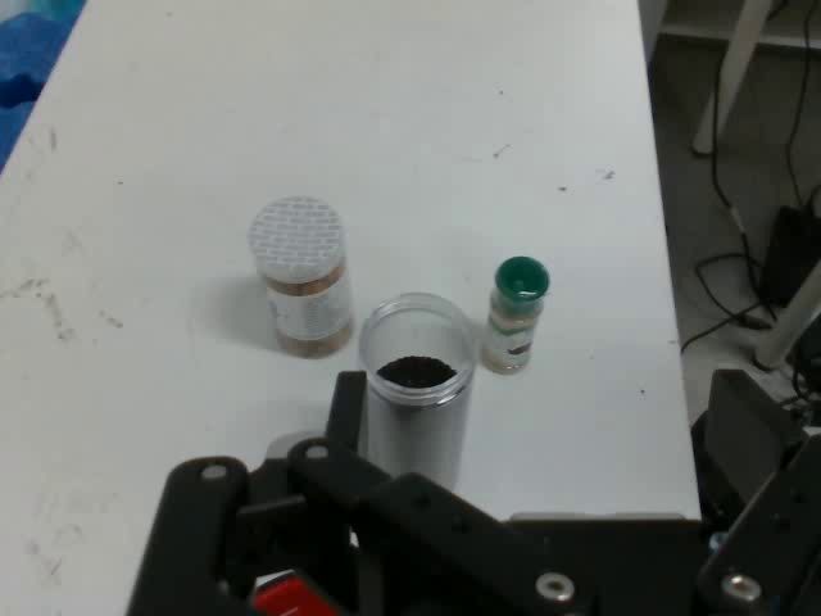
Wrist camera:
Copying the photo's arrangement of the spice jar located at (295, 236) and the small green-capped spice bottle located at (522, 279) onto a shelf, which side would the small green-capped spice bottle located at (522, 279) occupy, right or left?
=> right
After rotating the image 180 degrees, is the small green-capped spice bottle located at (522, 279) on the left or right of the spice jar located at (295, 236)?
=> left
